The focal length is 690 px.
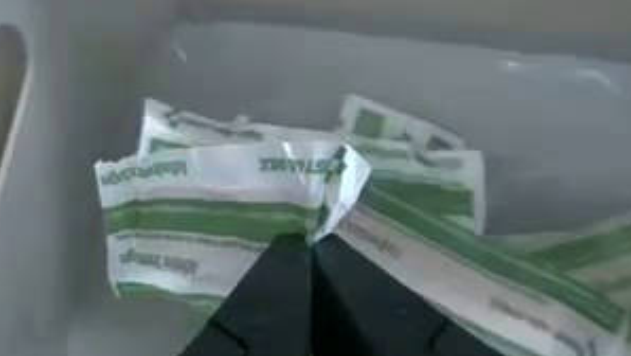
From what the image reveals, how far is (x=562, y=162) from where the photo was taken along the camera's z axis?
185 mm

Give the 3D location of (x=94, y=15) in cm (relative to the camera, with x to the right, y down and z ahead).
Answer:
(-5.8, -4.2, 17.2)

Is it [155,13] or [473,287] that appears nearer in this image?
[473,287]

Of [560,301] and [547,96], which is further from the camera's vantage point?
[547,96]

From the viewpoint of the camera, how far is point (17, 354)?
16.4 centimetres

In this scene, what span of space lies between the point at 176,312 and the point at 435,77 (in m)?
0.095

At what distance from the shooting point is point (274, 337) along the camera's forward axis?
7.1 centimetres

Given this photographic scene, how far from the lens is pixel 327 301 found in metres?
0.087

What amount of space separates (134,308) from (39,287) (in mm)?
27

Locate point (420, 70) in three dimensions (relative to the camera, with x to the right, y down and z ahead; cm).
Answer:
(2.8, -3.0, 19.2)

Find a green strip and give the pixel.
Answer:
[219,193]

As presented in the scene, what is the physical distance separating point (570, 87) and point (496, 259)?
5.5 cm

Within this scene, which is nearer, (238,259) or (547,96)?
(238,259)

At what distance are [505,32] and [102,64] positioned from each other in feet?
0.357

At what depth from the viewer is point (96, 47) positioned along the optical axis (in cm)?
18.0

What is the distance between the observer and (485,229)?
0.595 ft

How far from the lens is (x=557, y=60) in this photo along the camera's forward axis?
0.189 metres

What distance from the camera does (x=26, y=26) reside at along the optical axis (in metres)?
0.146
